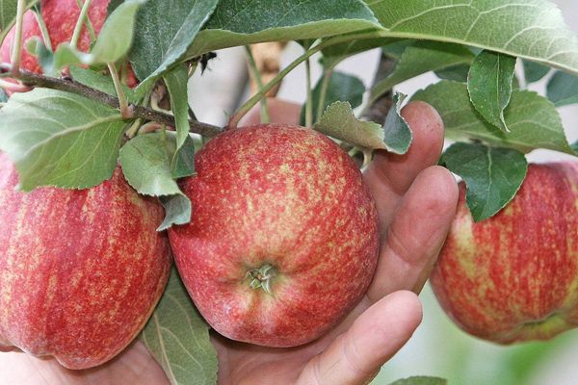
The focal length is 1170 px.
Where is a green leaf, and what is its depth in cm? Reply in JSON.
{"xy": [517, 116], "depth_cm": 44.2}
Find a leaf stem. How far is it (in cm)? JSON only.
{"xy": [272, 85], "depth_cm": 41.4}
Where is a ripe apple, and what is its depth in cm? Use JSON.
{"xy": [276, 234], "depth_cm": 37.7}
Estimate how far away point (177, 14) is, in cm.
37.3
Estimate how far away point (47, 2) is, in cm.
41.8
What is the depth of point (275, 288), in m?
0.392
